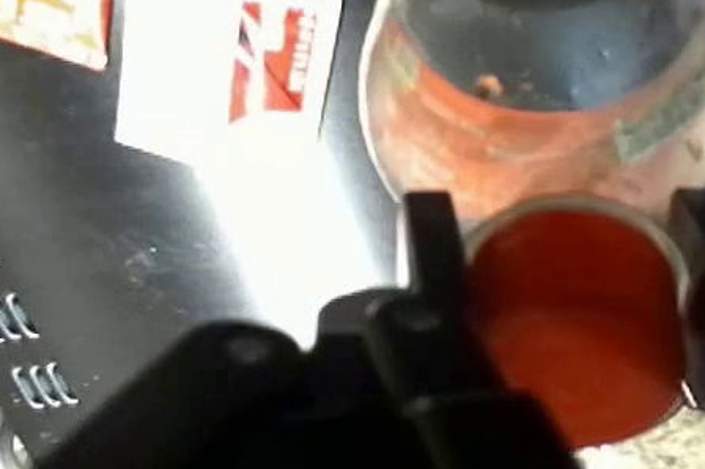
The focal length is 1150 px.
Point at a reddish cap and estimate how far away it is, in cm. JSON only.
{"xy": [575, 287], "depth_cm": 14.2}
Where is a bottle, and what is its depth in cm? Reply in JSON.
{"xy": [561, 51], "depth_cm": 18.1}
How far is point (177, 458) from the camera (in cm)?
10.2
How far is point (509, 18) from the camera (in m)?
0.18
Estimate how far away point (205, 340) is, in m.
0.12
